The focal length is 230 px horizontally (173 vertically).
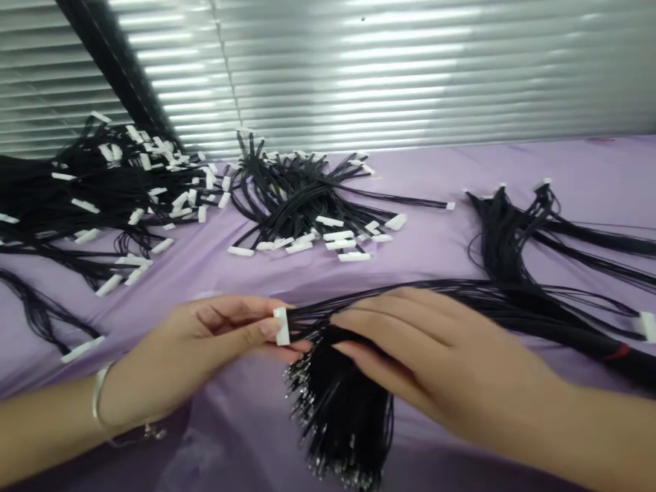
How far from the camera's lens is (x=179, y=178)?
321 mm

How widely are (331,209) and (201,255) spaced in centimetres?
18.5

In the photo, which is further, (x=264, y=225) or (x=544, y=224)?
(x=544, y=224)

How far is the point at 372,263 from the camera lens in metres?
0.27

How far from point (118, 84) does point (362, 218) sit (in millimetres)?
464

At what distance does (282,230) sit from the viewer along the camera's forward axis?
29.0 cm

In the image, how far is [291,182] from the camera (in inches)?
15.39

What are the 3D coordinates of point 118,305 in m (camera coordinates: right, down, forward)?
(-0.211, 0.081, 0.205)

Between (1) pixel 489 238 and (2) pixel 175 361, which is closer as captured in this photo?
(2) pixel 175 361

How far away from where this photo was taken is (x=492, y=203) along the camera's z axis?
1.174ft

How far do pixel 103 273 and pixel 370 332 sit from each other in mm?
298

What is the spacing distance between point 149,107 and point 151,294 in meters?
0.43

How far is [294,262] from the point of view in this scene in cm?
27.0

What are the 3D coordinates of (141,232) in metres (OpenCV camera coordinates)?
(-0.257, -0.025, 0.284)

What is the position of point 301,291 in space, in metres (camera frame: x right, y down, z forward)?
(-0.026, 0.059, 0.226)

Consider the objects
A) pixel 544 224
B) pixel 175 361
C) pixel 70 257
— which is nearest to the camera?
pixel 175 361

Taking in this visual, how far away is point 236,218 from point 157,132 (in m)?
0.29

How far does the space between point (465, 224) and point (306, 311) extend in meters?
0.27

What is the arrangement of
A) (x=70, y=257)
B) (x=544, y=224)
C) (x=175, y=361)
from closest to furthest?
(x=175, y=361), (x=70, y=257), (x=544, y=224)

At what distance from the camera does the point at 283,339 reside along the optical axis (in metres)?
0.16

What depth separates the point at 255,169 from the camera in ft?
1.33

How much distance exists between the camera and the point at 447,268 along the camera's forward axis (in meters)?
0.28
